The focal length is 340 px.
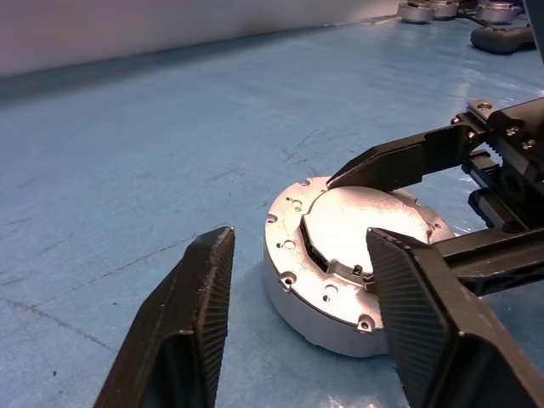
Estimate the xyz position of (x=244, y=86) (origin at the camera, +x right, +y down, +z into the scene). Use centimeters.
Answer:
(-3.6, -15.3, 42.4)

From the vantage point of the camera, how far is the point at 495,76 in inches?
18.51

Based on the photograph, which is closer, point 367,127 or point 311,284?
point 311,284

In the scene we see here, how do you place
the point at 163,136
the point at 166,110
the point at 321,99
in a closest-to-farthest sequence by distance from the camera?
the point at 163,136
the point at 166,110
the point at 321,99

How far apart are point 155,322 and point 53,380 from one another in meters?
0.11

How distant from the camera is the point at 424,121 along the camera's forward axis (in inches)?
13.71

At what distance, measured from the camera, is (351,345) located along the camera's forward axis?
0.441 feet

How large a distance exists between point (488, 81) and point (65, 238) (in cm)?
53.1

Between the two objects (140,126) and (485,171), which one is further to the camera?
(140,126)

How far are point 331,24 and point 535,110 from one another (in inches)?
29.11

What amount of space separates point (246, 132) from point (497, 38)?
1.717 feet

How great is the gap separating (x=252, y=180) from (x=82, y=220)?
0.12 m

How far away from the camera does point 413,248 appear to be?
0.09m

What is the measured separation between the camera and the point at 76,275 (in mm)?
178

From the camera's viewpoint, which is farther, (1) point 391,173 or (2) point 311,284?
(1) point 391,173

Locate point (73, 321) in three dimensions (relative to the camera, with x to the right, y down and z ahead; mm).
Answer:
(-94, 54, 156)

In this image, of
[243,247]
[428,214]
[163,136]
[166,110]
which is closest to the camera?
[428,214]

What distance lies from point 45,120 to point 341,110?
12.09 inches

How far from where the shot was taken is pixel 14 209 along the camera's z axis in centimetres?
22.1

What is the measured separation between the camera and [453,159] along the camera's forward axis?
16.3cm

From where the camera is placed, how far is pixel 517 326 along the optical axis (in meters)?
0.16

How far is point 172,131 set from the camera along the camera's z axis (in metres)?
0.32

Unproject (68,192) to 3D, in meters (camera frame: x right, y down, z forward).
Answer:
(-0.146, -0.010, 0.236)
